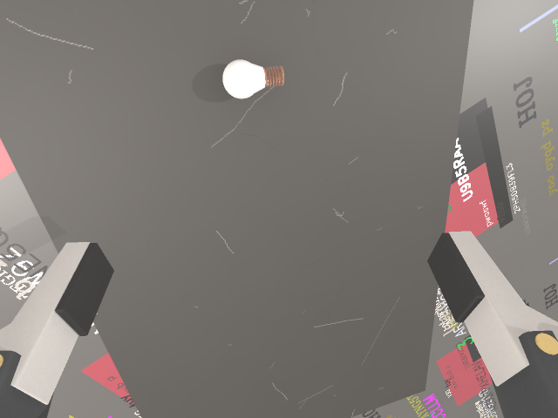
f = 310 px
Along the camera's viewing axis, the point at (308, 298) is 0.285 metres out.
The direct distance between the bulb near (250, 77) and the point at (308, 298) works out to 0.194 metres.
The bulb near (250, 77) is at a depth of 0.180 metres.
